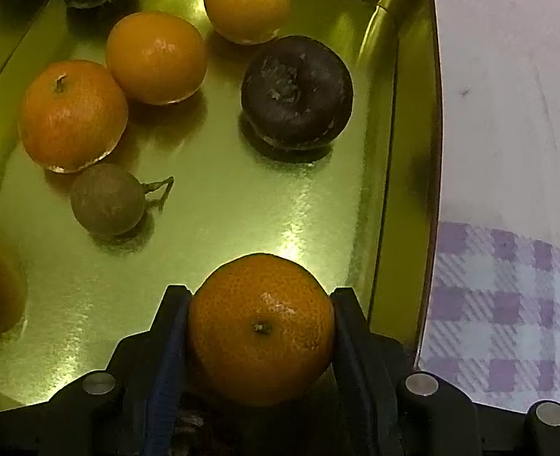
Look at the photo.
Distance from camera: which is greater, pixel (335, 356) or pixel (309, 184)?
Pixel (309, 184)

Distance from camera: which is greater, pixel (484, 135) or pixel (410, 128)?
Pixel (484, 135)

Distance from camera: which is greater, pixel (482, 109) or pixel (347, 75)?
Pixel (482, 109)

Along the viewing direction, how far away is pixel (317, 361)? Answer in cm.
~10.2 cm

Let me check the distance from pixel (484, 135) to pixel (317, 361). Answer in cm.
~14.3 cm

